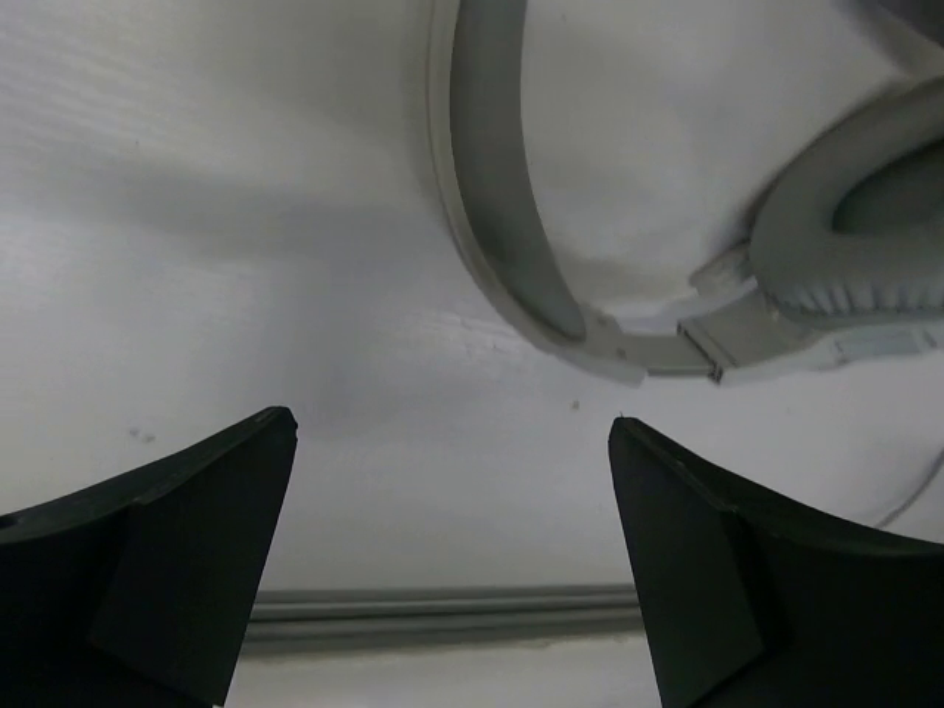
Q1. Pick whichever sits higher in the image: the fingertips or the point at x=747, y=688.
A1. the fingertips

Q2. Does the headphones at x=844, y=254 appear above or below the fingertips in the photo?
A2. above

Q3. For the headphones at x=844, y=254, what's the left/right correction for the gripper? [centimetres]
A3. right by 12.3 cm

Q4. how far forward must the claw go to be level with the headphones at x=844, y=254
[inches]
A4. 2.4 in

